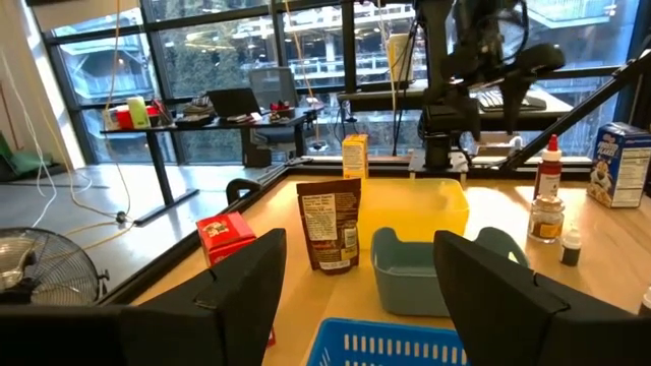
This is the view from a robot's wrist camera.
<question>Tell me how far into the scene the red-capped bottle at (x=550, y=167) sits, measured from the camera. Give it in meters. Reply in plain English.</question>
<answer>Measured from the camera, the red-capped bottle at (x=550, y=167) is 0.540 m away.</answer>
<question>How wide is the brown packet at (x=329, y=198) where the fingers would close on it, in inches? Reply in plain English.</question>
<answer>To grasp the brown packet at (x=329, y=198), the gripper must open about 2.6 in.</answer>
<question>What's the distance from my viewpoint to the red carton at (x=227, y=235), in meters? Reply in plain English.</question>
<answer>Measured from the camera, the red carton at (x=227, y=235) is 0.289 m away.</answer>
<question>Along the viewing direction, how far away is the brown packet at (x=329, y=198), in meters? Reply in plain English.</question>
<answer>The brown packet at (x=329, y=198) is at a depth of 0.403 m.</answer>
